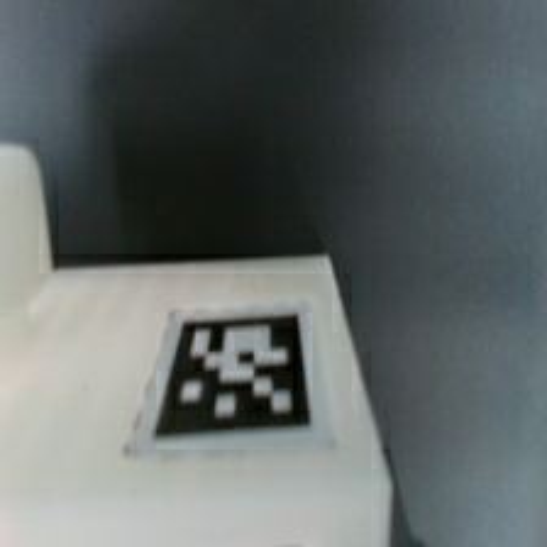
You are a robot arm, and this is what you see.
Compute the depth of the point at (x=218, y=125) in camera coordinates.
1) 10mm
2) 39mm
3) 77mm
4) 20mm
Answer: 3
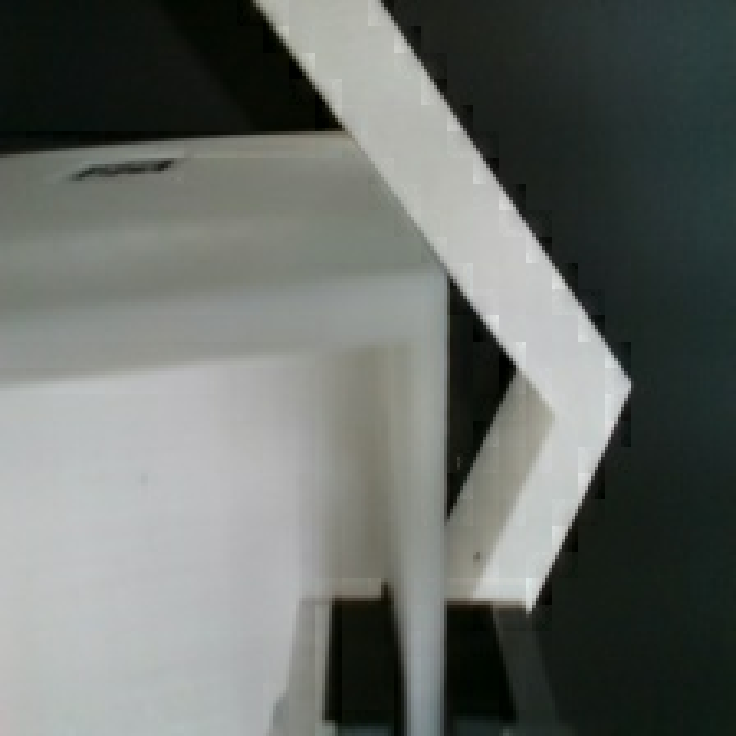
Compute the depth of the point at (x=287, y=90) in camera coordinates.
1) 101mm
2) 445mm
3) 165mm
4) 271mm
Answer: 3
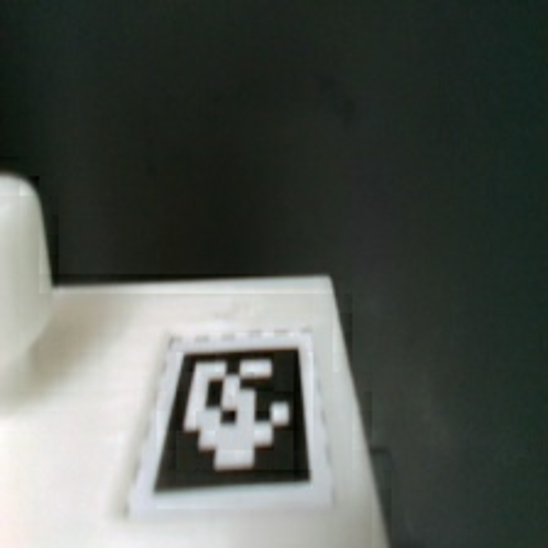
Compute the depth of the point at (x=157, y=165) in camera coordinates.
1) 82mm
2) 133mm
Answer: 2
